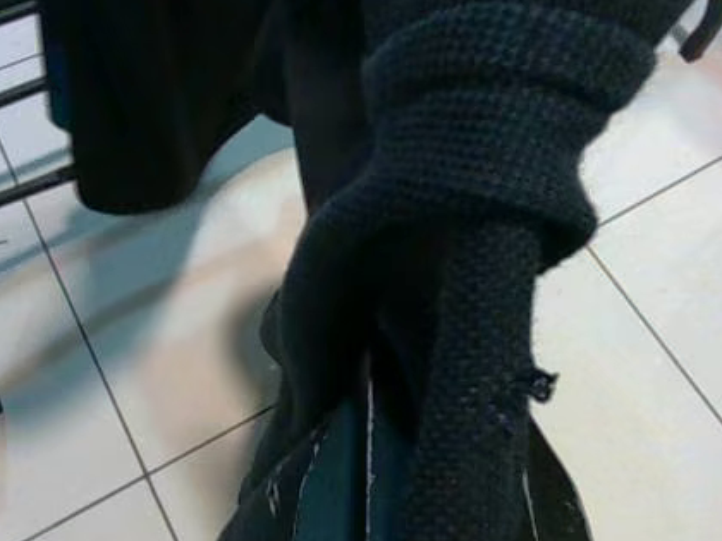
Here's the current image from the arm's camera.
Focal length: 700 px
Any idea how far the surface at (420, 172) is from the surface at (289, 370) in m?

0.050 metres

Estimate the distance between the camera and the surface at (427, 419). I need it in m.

0.064 metres

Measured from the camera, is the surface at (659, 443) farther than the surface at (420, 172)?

yes

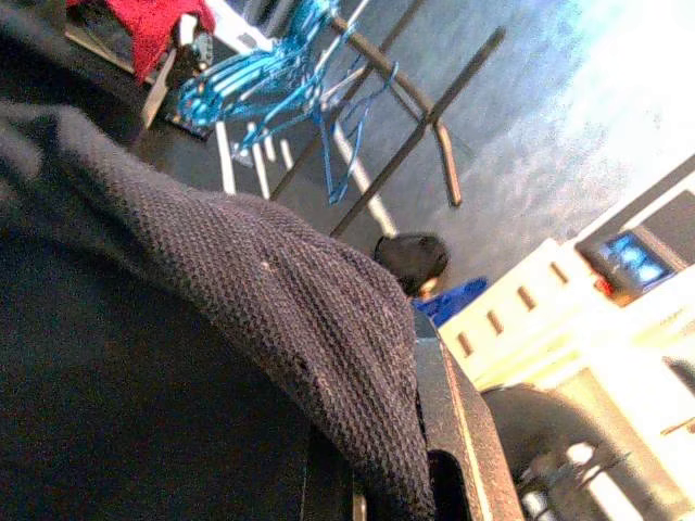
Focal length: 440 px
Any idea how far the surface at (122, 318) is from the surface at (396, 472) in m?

0.060 metres

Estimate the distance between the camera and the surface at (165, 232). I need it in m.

0.063 metres

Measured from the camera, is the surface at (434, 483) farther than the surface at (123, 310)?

no

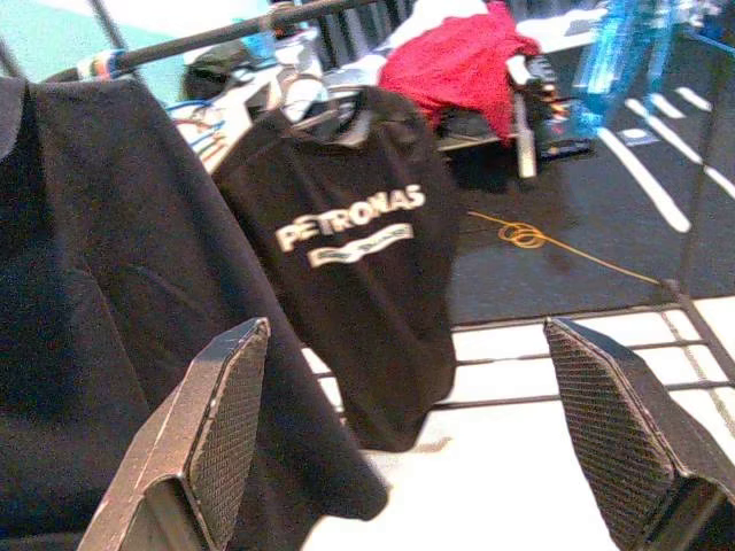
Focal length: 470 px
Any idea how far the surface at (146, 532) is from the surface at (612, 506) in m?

0.077 metres

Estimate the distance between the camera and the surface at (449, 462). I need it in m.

1.002 metres

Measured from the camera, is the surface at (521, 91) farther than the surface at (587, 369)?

yes

